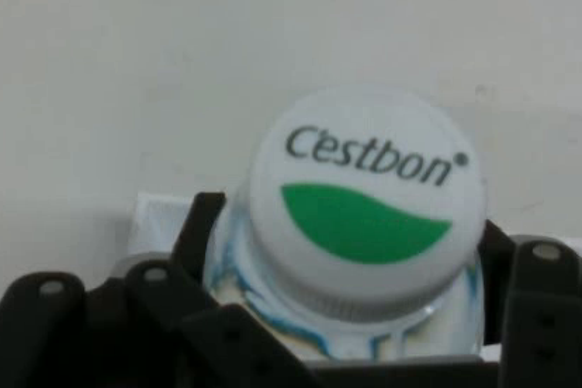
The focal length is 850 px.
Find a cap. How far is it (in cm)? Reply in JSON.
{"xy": [369, 186], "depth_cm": 13.7}
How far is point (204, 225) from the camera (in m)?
0.167
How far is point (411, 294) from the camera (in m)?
0.132
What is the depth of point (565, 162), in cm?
38.5
